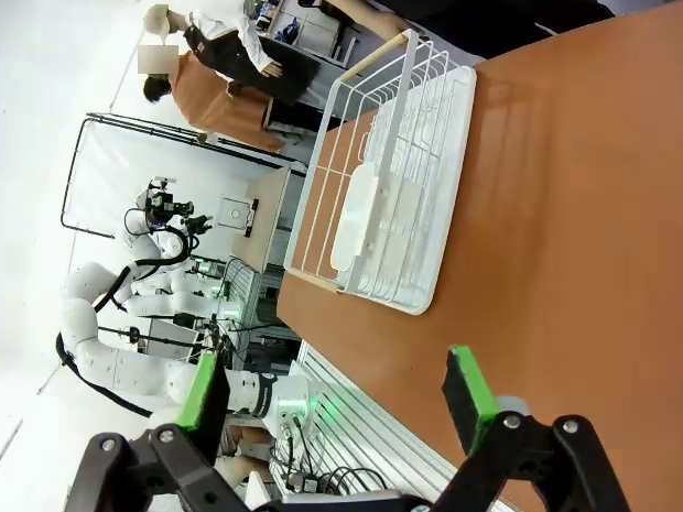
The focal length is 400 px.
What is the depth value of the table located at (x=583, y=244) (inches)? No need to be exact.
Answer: 15 in
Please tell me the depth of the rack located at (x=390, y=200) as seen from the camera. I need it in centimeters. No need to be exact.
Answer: 56 cm
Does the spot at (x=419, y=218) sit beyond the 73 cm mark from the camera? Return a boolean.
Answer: false
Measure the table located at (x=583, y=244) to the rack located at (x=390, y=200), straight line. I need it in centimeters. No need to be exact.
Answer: 27 cm
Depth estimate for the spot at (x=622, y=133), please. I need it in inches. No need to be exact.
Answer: 14 in
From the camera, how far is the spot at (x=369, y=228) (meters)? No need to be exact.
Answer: 0.53 m
